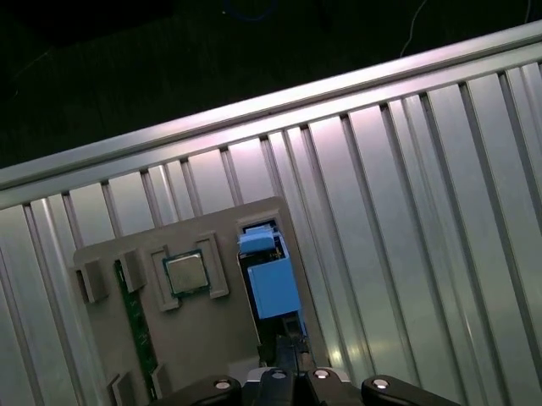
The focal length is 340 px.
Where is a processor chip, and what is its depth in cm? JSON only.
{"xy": [185, 268], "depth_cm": 29.8}
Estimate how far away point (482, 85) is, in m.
0.319
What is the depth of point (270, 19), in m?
1.077
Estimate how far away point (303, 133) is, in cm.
32.5
